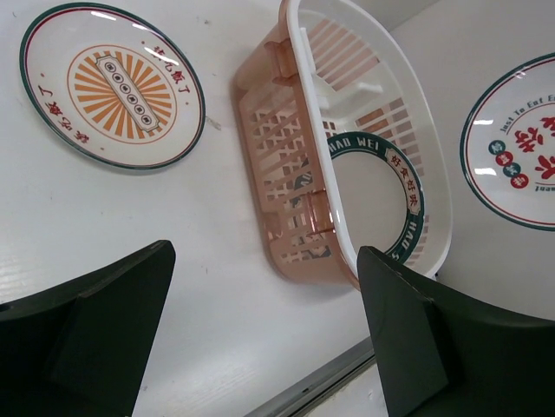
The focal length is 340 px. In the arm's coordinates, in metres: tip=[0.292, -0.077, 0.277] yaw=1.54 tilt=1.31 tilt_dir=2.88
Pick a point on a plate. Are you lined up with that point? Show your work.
Plate: at (113, 86)
Going straight down, the gripper lands at: (101, 294)
Error right in the picture ≈ -0.030 m (measured in the arm's xy plane; from this camera angle, the point appears right of the landing spot)
Error up in the picture ≈ 0.233 m
Picture right, in the arm's axes = (cos(yaw), sin(yaw)) = (cos(1.54), sin(1.54)) = (0.031, 1.000)
Picture up, in the arm's axes = (-sin(yaw), cos(yaw)) = (-1.000, 0.031)
Move = error right × picture right + error up × picture up = -0.030 × (0.031, 1.000) + 0.233 × (-1.000, 0.031) = (-0.234, -0.023) m
Goal = tip + move = (0.292, -0.077) + (-0.234, -0.023) = (0.058, -0.100) m
Distance to move = √((-0.234)² + (-0.023)²) = 0.235 m
Lined up (within 0.02 m)? 0.235 ≥ 0.02, so no
